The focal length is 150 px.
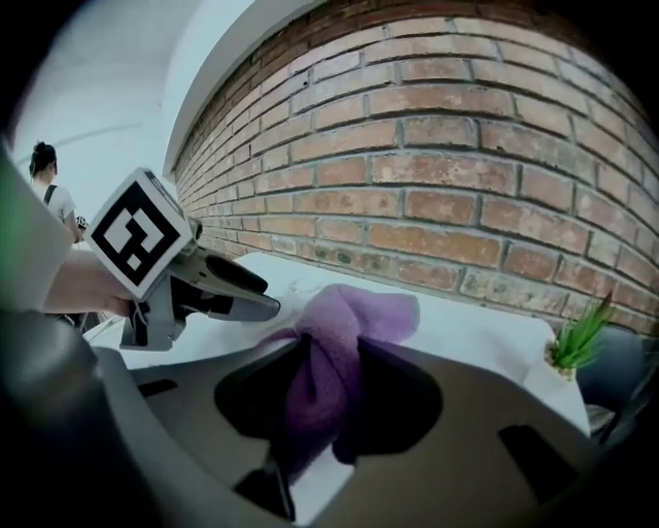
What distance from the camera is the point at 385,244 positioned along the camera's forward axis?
0.28 meters

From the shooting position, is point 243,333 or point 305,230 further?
point 305,230

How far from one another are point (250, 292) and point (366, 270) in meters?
0.23

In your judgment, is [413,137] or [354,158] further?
[354,158]

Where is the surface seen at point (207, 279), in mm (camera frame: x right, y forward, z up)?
(-104, 112, -16)

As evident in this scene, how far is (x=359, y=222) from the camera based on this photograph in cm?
29.3

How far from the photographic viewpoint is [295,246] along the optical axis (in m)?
0.42

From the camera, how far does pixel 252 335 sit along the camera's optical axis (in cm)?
19.9

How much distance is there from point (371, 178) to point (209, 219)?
91.7 cm

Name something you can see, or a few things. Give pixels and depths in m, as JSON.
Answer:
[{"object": "cloth", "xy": [336, 335], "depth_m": 0.084}]

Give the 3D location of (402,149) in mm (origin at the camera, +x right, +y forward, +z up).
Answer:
(117, 205, 181)

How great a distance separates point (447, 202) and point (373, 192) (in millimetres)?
125

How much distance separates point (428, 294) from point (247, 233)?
1.942 ft

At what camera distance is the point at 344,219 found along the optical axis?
309 mm

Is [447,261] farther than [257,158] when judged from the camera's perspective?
No

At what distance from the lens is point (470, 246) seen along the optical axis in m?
0.20

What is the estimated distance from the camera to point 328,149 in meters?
0.27

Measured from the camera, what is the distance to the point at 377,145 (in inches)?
8.78
